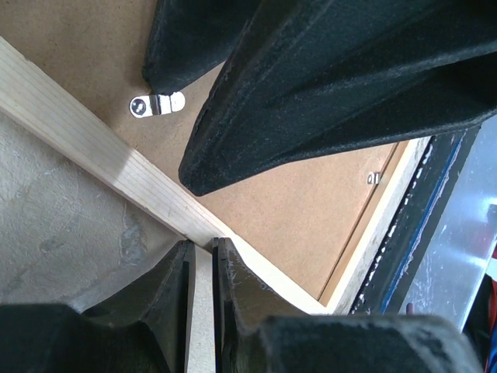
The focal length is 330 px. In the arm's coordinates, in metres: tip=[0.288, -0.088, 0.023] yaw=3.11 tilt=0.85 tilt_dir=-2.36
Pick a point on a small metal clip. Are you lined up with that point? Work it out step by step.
Small metal clip: at (150, 105)
Spot straight below the gripper: (204, 246)
Error right in the picture: about -0.021 m
Error up in the picture: about 0.060 m
Picture right, in the arm's axes = (cos(yaw), sin(yaw)) = (cos(3.11), sin(3.11)) = (-1.000, 0.032)
Picture up, in the arm's axes = (-sin(yaw), cos(yaw)) = (-0.032, -1.000)
Move = error right * picture right + error up * picture up = -0.021 * (-1.000, 0.032) + 0.060 * (-0.032, -1.000) = (0.019, -0.061) m
Target = tip + move = (0.288, -0.088) + (0.019, -0.061) = (0.307, -0.149) m
Length of the move = sqrt(0.019^2 + (-0.061)^2) = 0.064 m
Lined up (within 0.02 m)? 0.064 >= 0.02, so no
